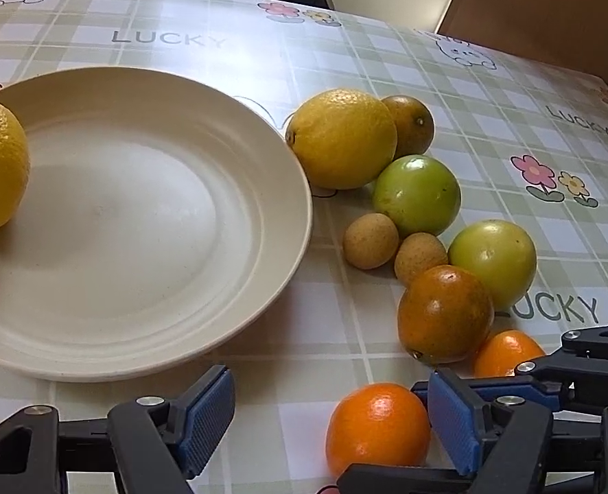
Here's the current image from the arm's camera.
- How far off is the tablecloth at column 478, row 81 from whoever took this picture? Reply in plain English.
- The tablecloth at column 478, row 81 is at a depth of 458mm.
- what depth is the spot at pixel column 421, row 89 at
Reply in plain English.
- In camera coordinates, the spot at pixel column 421, row 89 has a depth of 410mm.
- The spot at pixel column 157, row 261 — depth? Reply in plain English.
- The spot at pixel column 157, row 261 lies at roughly 220mm from the camera.
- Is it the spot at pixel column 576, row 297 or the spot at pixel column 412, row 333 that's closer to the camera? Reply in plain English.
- The spot at pixel column 576, row 297 and the spot at pixel column 412, row 333 differ in depth, and the closer of them is the spot at pixel column 412, row 333.
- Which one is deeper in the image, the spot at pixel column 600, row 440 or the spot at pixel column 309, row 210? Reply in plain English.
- Ranking the spot at pixel column 309, row 210 and the spot at pixel column 600, row 440 by depth, the farther comes out as the spot at pixel column 309, row 210.
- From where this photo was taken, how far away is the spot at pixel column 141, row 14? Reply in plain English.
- The camera depth at the spot at pixel column 141, row 14 is 388mm.
